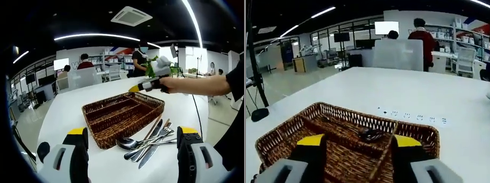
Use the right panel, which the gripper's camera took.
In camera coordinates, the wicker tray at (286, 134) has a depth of 23 centimeters.
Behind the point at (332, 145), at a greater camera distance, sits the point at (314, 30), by 470 centimeters.
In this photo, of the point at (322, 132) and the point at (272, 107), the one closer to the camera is the point at (322, 132).
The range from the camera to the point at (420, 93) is 46 centimeters.
